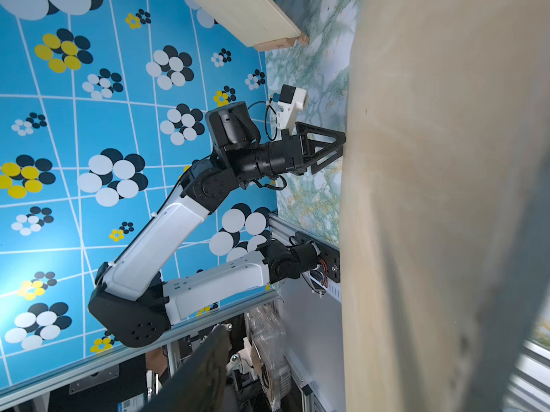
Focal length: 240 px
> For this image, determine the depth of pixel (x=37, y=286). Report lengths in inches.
Roughly 26.8in.
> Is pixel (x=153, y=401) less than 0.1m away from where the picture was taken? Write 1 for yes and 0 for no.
1
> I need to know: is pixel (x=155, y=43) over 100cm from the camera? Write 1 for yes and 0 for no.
0
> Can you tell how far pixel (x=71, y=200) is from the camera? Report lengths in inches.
That's 26.5in.
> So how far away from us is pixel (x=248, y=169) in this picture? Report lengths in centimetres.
The depth is 42.3cm.
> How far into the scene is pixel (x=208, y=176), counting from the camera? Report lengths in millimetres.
Maybe 401mm.
